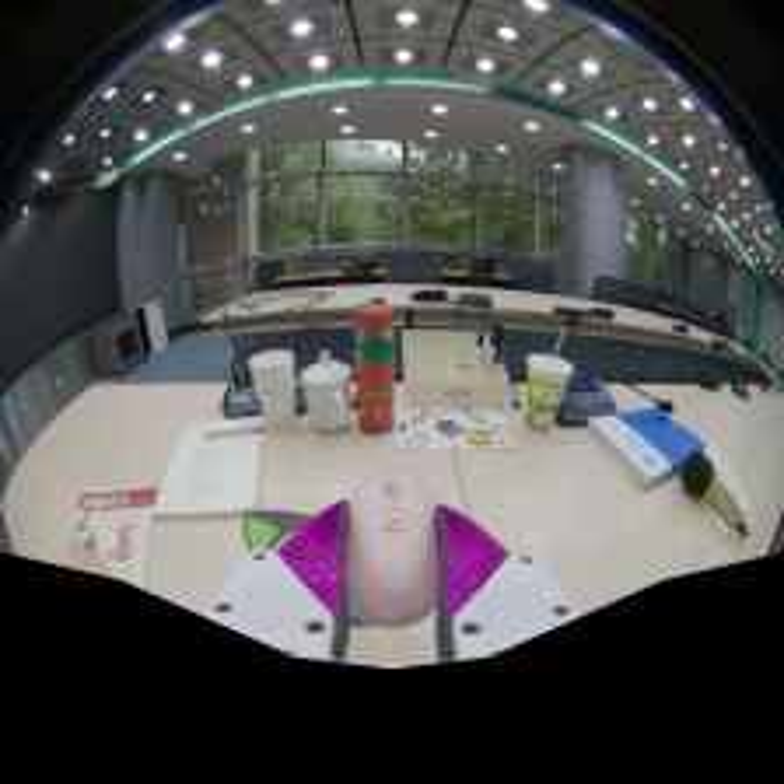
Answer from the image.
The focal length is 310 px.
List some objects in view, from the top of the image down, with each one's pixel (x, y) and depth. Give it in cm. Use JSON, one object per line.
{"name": "red thermos bottle", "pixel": [372, 323], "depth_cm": 46.1}
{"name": "beige box", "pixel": [439, 369], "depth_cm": 64.8}
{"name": "white paper cup", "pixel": [547, 376], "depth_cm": 47.7}
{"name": "white lidded mug", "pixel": [327, 383], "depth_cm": 49.0}
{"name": "white paper cup", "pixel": [278, 407], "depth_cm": 51.6}
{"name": "sticker sheet", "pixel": [456, 425], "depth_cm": 56.8}
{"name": "white paper booklet", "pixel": [215, 467], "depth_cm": 43.0}

